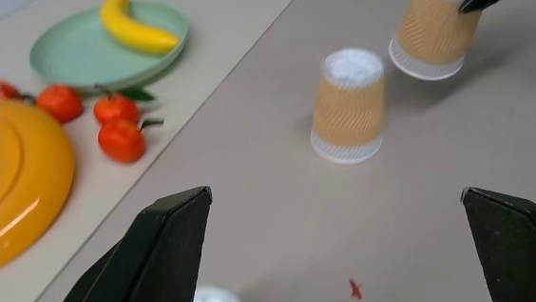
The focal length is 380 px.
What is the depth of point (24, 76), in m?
0.461
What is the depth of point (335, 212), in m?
0.317
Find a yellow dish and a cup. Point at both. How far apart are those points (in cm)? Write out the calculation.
Yellow dish: at (36, 153), depth ≈ 32.2 cm
Cup: at (430, 46), depth ≈ 32.9 cm
Offset in the image plane ≈ 35.8 cm
Depth offset = 32.9 − 32.2 = 0.7 cm
Total distance = √(offset in the image plane² + depth offset²) = √(35.8² + 0.7²) = 35.8 cm
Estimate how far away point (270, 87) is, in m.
0.429
